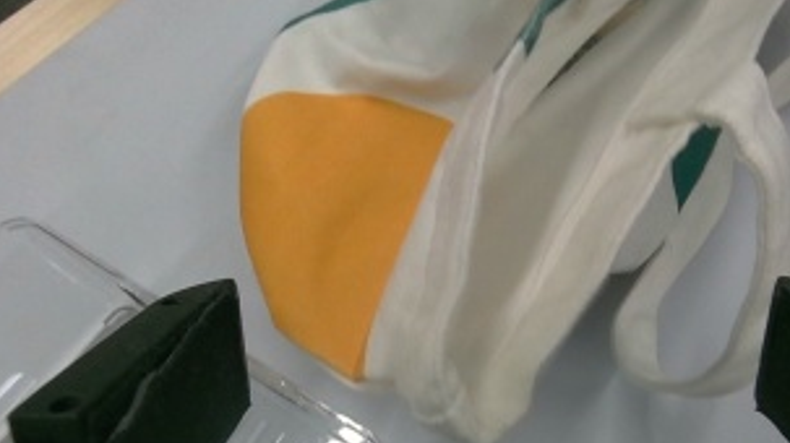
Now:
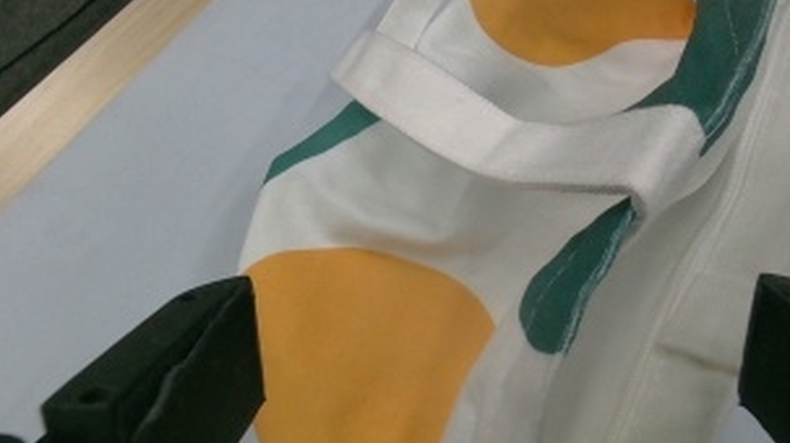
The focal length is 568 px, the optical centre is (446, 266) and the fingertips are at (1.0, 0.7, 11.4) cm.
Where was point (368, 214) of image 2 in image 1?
[372, 59]
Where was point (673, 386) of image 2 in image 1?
[638, 147]
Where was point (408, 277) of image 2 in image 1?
[404, 119]
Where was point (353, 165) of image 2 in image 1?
[362, 25]
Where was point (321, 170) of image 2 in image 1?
[332, 25]
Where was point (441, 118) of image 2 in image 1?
out of view
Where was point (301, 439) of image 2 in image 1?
[289, 247]
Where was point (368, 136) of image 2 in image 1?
[380, 3]
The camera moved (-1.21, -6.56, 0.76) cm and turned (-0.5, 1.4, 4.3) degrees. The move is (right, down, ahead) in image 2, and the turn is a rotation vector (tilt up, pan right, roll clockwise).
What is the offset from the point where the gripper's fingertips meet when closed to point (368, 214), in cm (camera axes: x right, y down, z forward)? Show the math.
Same point in image 1: (372, 59)
Lens distortion: small
Without the rotation = (372, 59) rotated by (0.5, -1.4, -4.3) degrees = (342, 59)
Shift in y = 59 - 214 = -155 px
Pixels from centre = 59 - 266 = -207 px
Depth = (focal length * move down - pixels from centre * move ahead) / shift = (568 * (-6.56) - (-207) * 0.76) / (-155) = (-3726.08 - (-157.32)) / (-155) = -3568.76 / (-155) = 23.0 cm
Right of the camera = (x - centre x) * depth / focal length = (368 - 446) * 23.0 / 568 = -3.2 cm
Down from the camera = (y - centre y) * depth / focal length = (214 - 266) * 23.0 / 568 = -2.1 cm
Offset = (right, down, depth) - fingertips = (-3.2, -2.1, 23.0) - (1.0, 0.7, 11.4) = (-4.2, -2.8, 11.6) cm
Would closing now pinch that exact spot? no
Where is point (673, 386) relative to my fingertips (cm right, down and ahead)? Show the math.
Same point in image 1: (638, 147)
Lens distortion: small
Without the rotation = (638, 147) rotated by (0.5, -1.4, -4.3) degrees = (613, 129)
Shift in y = 129 - 386 = -257 px
Pixels from centre = 129 - 266 = -137 px
Depth = (focal length * move down - pixels from centre * move ahead) / shift = (568 * (-6.56) - (-137) * 0.76) / (-257) = (-3726.08 - (-104.12)) / (-257) = -3621.96 / (-257) = 14.1 cm
Right of the camera = (x - centre x) * depth / focal length = (673 - 446) * 14.1 / 568 = 5.6 cm
Down from the camera = (y - centre y) * depth / focal length = (386 - 266) * 14.1 / 568 = 3.0 cm
Offset = (right, down, depth) - fingertips = (5.6, 3.0, 14.1) - (1.0, 0.7, 11.4) = (4.6, 2.3, 2.7) cm
Would closing now pinch that exact spot? no
